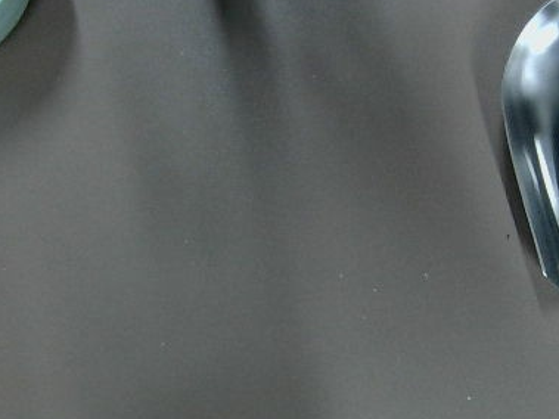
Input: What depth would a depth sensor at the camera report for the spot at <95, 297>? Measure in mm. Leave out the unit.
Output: 361
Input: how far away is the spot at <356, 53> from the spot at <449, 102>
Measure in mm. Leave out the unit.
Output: 55
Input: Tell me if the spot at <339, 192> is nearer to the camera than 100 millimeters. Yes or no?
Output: no
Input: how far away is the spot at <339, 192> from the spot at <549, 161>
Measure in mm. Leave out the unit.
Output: 103
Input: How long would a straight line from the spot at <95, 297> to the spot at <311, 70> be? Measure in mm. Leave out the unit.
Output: 165
